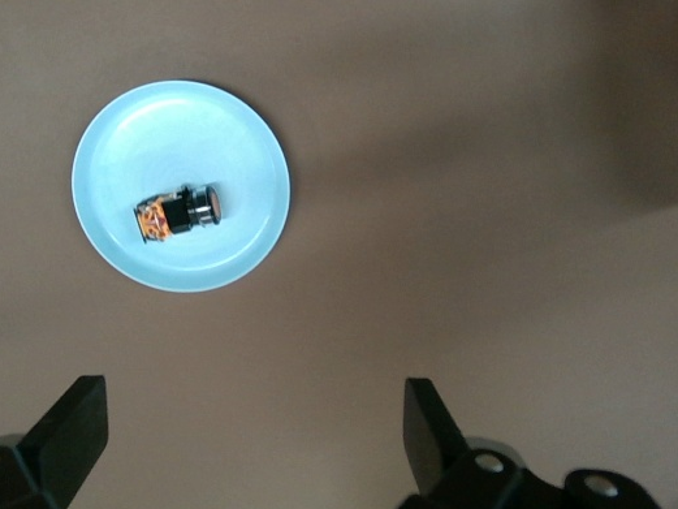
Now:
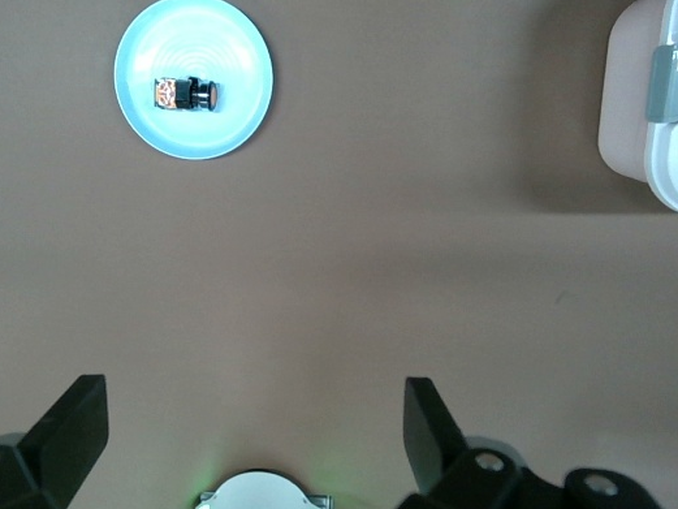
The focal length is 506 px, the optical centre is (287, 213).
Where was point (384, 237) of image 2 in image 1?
[473, 297]
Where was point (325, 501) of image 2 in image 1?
out of view
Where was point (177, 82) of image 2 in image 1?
[165, 204]
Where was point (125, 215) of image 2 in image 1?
[149, 371]
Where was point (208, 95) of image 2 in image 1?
[210, 206]
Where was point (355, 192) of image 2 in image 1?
[424, 257]
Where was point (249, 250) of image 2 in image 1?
[313, 363]
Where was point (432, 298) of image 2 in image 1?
[547, 346]
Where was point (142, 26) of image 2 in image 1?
[92, 145]
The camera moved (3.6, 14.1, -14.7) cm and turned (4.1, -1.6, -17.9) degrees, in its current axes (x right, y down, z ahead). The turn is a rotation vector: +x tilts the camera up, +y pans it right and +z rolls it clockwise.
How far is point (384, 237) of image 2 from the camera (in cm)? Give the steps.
Same point in image 1: (473, 297)
Lens distortion: small
With the camera's turn undone = (473, 297) rotated by (-4.1, 1.6, 17.9) degrees = (451, 392)
Parallax in y = 392 - 237 = 155 px
Pixels from centre = 392 - 213 = 179 px
Depth = (focal length * move down - pixels from centre * move ahead) / parallax = (506 * 14.1 - 179 * (-14.7)) / 155 = (7134.6 - (-2631.3)) / 155 = 9765.9 / 155 = 63.0 cm
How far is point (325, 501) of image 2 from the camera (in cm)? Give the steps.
Same point in image 1: out of view, so can't triangulate
Depth by eye ≈ 70.6 cm
